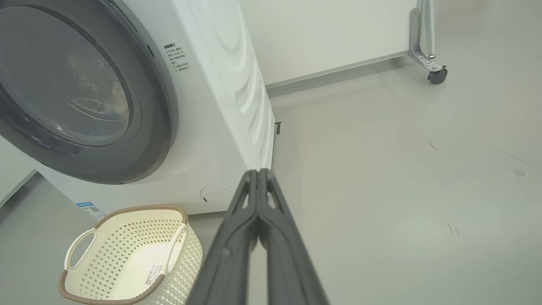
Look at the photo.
Input: What's the z-distance of the spot at pixel (216, 106) from the camera? [millimetres]
Output: 467 millimetres or so.
Input: Guess how far the spot at pixel (144, 267) is from the lens. [millimetres]
Output: Its depth is about 650 millimetres.
Input: Find which of the spot at pixel (382, 270) and the spot at pixel (521, 8) lies farther from the camera.
Output: The spot at pixel (521, 8) is the more distant one.
Input: Can you tell how far the spot at pixel (263, 73) is from the camera? [millimetres]
Output: About 1060 millimetres from the camera.
Input: Is the spot at pixel (127, 199) in excess of 500 millimetres from the lens?
Output: yes
